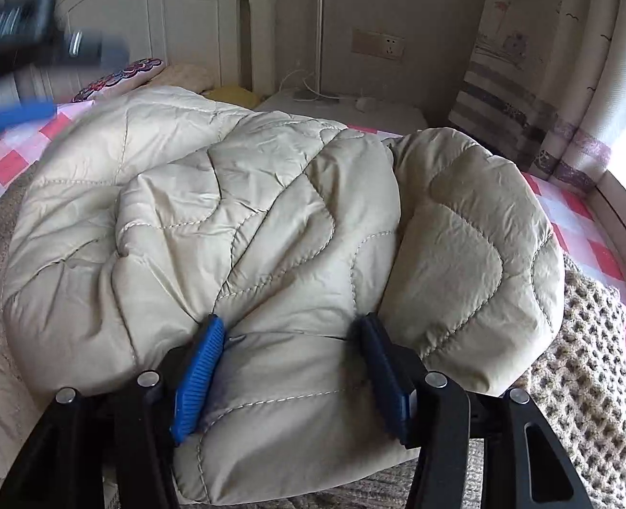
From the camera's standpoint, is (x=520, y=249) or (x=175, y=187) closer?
(x=520, y=249)

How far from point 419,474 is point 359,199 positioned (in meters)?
0.107

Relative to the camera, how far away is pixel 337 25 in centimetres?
74.8

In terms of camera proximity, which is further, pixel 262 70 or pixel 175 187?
pixel 262 70

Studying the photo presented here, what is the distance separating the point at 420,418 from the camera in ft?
0.218

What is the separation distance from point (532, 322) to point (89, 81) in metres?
1.703

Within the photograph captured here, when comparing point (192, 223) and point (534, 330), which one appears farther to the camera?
point (192, 223)

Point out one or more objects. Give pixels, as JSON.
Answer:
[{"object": "tan knitted sweater", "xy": [587, 357]}, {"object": "pink-and-white checked bedspread", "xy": [599, 241]}]

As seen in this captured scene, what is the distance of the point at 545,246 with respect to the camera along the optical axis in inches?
3.76

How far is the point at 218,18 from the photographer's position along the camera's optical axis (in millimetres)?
756

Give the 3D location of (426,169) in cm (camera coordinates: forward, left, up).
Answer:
(13.6, -5.7, 4.1)

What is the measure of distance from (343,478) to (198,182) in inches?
5.20

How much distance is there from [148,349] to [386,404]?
78 mm

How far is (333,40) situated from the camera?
2.586 feet

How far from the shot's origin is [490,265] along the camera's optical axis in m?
0.099

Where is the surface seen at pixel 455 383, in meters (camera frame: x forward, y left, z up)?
(0.070, -0.040, -0.035)

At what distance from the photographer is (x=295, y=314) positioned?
105 millimetres

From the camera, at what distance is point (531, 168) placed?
35.6cm
